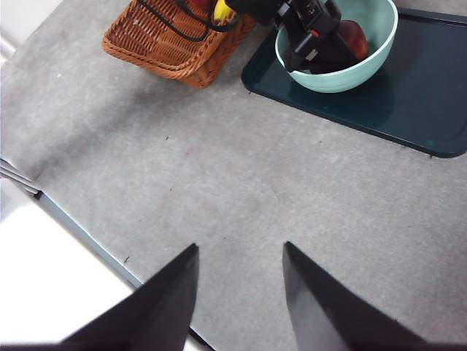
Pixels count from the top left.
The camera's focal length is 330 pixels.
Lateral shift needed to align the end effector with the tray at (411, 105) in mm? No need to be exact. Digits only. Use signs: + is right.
170
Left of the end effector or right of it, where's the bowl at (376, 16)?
right
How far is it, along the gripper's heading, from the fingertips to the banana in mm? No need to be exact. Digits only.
365
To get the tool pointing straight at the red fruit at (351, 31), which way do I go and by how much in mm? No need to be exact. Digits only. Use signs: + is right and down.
(108, -86)
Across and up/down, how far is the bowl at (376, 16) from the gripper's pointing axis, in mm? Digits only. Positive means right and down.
(143, -101)
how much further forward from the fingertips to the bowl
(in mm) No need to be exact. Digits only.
275
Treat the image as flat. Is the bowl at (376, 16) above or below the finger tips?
above
